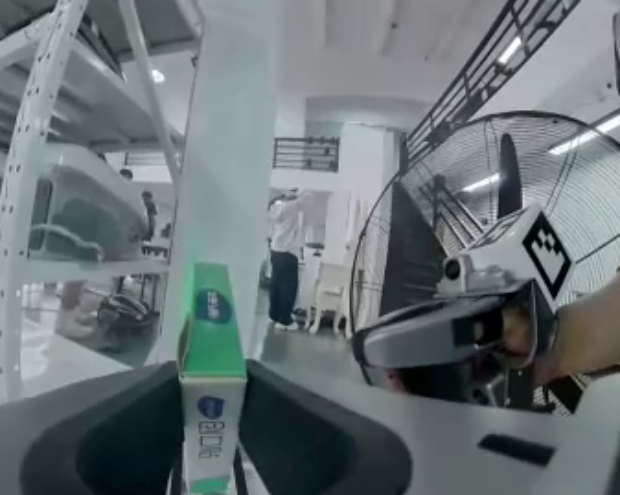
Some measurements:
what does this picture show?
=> A wrist-style camera view of a gripper holding a small box in a workshop-like room with shelves, a large fan and people in the background.
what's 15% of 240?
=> 15% of 240 is 36.
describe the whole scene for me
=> A gripper holds a green and white box in front of a white pillar in a bright indoor workspace. Metal shelving with a translucent bin is on the left, and a big caged fan is on the right, with a hand holding a device that has a black and white marker on it. A person in a light top and dark trousers stands in the background.
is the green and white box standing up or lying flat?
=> It's upright, held between the dark gripper fingers.
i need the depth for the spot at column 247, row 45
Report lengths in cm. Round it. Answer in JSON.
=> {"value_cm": 68}
